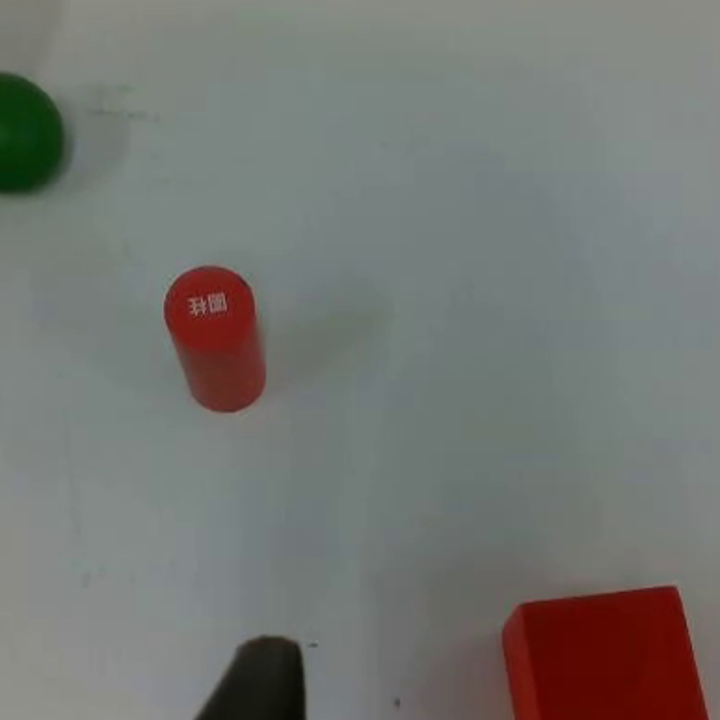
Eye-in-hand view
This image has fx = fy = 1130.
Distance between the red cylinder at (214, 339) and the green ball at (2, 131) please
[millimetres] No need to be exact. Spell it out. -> one hundred thirty-one millimetres
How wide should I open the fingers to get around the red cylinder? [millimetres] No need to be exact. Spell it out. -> twenty-six millimetres
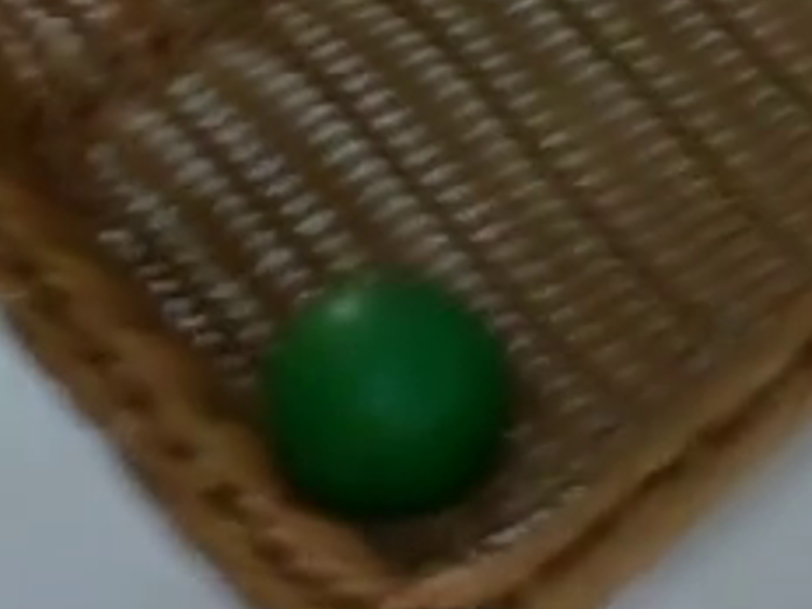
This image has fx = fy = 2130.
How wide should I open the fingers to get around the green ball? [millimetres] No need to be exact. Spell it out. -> fifty-five millimetres
